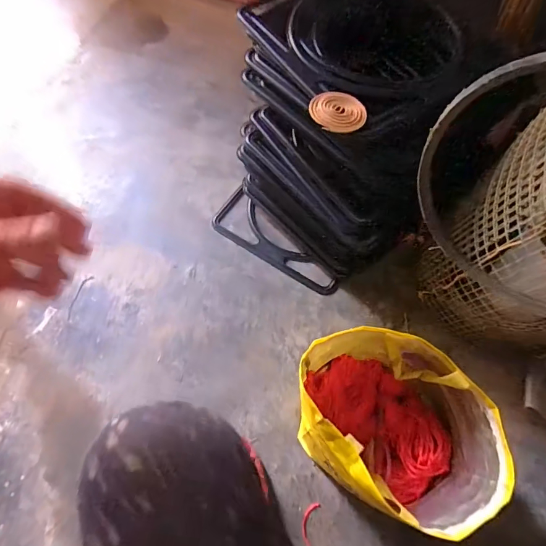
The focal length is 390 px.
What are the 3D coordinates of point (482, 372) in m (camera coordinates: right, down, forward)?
(0.398, 0.189, 0.747)

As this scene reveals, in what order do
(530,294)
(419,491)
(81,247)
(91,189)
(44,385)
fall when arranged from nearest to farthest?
1. (81,247)
2. (530,294)
3. (419,491)
4. (44,385)
5. (91,189)

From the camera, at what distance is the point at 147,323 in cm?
81.5

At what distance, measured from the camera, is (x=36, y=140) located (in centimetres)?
95.4

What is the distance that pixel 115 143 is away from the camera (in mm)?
1034

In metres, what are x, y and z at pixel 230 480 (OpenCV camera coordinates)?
(-0.033, 0.161, 0.304)

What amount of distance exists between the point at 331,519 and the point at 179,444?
1.616 feet

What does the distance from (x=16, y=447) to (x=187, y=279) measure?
0.448 m

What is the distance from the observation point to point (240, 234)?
2.942 feet

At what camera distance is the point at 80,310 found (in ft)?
2.750

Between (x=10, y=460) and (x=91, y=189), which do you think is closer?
(x=10, y=460)

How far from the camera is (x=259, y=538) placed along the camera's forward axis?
0.966ft

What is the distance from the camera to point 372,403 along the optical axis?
2.203 ft

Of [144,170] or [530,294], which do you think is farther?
[144,170]

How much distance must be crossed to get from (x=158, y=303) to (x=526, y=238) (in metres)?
0.667

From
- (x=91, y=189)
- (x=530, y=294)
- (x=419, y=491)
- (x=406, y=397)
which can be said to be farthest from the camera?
(x=91, y=189)

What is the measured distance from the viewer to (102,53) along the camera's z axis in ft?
3.835

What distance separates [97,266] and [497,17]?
951mm

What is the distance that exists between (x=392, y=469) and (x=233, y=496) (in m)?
0.417

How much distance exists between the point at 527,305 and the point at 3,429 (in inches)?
36.10

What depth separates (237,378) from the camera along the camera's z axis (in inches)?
30.31

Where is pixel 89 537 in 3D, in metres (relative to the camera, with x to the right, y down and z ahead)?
(-0.134, 0.193, 0.285)

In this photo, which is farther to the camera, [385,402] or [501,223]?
[385,402]
